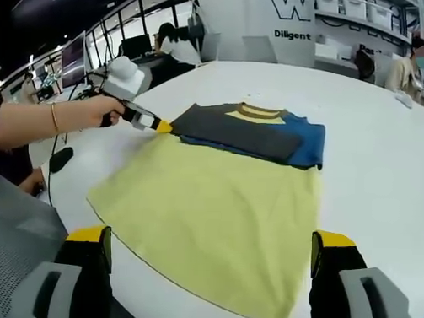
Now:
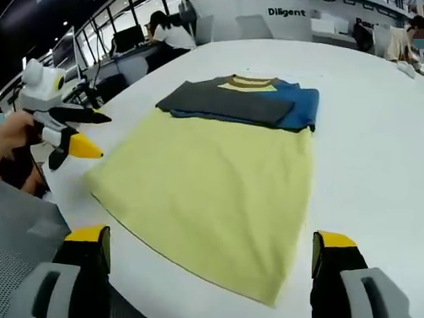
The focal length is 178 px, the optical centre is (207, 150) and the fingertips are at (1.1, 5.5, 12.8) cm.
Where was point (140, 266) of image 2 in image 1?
[143, 284]
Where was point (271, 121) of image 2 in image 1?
[280, 157]
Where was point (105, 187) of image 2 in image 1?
[111, 208]
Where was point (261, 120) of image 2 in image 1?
[271, 155]
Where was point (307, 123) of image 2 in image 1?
[315, 162]
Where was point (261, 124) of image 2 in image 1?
[271, 159]
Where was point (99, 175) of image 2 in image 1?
[105, 194]
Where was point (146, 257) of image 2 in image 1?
[149, 277]
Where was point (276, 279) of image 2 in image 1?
[286, 306]
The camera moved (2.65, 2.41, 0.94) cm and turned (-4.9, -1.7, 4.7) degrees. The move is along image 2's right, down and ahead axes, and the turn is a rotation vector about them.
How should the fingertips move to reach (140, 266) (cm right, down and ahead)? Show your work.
In image 1: (143, 284)
Lens distortion: too large to triangulate
Depth by eye ~ 15.8 cm
Right of the camera ~ -7.4 cm
Down from the camera ~ 12.9 cm
Offset = (right, down, depth) - fingertips = (-7.4, 12.9, 15.8) - (1.1, 5.5, 12.8) = (-8.5, 7.4, 3.0) cm
Would closing now pinch that exact spot? no
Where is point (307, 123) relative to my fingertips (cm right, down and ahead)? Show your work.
In image 1: (315, 162)
Lens distortion: too large to triangulate
Depth by eye ~ 25.0 cm
Right of the camera ~ 16.0 cm
Down from the camera ~ -4.3 cm
Offset = (right, down, depth) - fingertips = (16.0, -4.3, 25.0) - (1.1, 5.5, 12.8) = (14.9, -9.8, 12.2) cm
Would closing now pinch that exact spot? no
